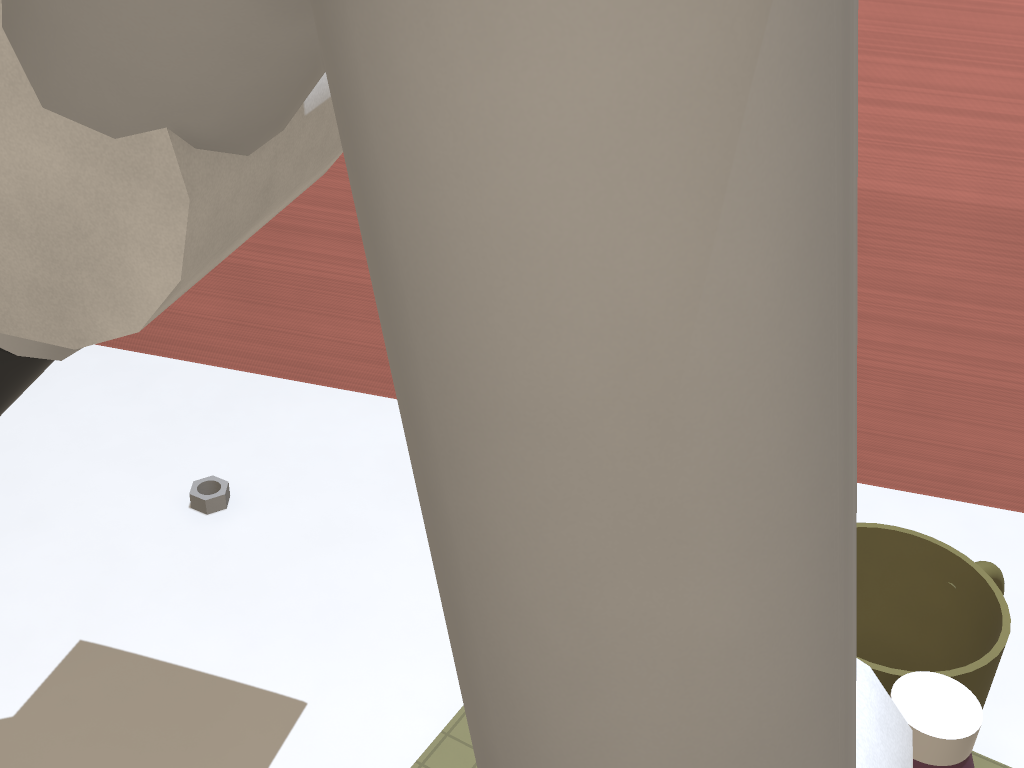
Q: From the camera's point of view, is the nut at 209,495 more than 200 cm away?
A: No
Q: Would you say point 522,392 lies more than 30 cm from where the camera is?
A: No
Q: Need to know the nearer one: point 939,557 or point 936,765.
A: point 936,765
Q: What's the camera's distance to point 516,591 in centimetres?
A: 20
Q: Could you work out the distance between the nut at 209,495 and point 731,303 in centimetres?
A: 52
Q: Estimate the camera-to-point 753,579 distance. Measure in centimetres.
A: 19
